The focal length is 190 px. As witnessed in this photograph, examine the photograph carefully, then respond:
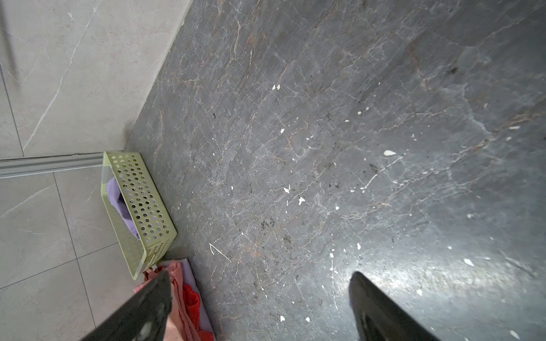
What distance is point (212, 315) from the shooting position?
45.0 cm

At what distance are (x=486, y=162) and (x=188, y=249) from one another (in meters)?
0.515

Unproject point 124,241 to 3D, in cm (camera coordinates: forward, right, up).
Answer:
(59.0, -41.9, -20.2)

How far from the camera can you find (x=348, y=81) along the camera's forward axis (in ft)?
0.637

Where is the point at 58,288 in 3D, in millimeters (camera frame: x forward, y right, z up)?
(520, -551, -300)

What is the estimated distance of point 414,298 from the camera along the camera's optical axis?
0.189 m

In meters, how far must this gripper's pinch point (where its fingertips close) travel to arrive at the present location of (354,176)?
0.157

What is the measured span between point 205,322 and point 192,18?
0.591m

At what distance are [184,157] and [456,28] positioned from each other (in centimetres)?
42.0

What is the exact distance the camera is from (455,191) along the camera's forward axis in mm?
158

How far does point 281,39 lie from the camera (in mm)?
232

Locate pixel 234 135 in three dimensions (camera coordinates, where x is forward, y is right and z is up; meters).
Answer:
(0.309, -0.042, 0.053)

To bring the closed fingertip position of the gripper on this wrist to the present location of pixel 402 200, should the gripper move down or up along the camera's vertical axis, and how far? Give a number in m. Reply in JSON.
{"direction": "up", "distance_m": 0.024}

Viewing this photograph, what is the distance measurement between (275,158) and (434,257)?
190 mm

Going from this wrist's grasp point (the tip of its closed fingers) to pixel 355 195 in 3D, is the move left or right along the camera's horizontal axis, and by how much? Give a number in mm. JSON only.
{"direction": "right", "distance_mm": 104}

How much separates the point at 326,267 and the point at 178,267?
14.14 inches

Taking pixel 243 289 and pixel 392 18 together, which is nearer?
pixel 392 18

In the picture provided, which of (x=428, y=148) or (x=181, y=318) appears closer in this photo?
(x=428, y=148)

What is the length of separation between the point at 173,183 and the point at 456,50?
1.634 ft

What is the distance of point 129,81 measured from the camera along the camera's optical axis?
450mm

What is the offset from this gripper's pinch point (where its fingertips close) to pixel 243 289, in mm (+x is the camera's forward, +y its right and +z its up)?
(265, -30, -157)

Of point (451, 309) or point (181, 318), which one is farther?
point (181, 318)

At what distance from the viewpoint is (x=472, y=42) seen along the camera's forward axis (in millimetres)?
140

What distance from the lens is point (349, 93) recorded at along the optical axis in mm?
195

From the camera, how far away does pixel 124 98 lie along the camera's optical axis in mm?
491

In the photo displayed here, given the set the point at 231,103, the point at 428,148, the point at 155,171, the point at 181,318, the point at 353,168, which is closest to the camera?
the point at 428,148

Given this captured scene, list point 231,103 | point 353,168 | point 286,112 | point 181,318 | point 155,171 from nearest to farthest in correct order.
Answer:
point 353,168, point 286,112, point 231,103, point 181,318, point 155,171
